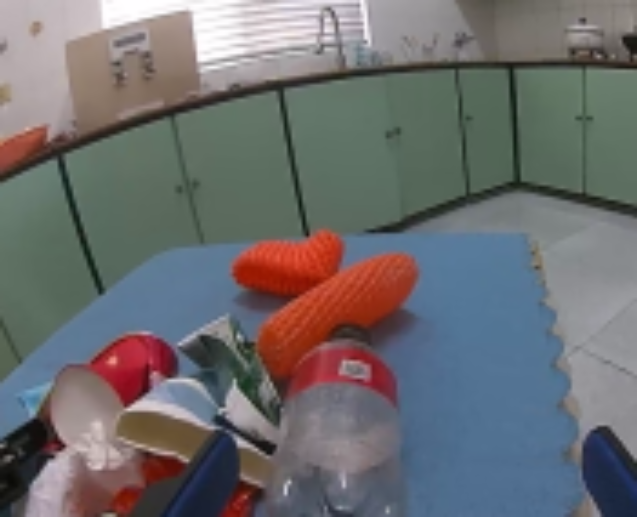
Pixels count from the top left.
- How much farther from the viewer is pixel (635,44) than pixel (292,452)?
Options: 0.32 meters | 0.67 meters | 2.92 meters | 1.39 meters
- 1.39 meters
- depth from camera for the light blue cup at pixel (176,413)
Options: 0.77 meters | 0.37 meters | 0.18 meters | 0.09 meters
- 0.18 meters
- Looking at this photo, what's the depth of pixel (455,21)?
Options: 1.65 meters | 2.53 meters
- 2.53 meters
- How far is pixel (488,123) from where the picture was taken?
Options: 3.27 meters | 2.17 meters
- 2.17 meters
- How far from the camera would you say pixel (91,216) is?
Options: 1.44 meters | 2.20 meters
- 1.44 meters
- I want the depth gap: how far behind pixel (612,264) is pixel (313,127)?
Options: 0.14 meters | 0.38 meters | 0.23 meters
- 0.38 meters
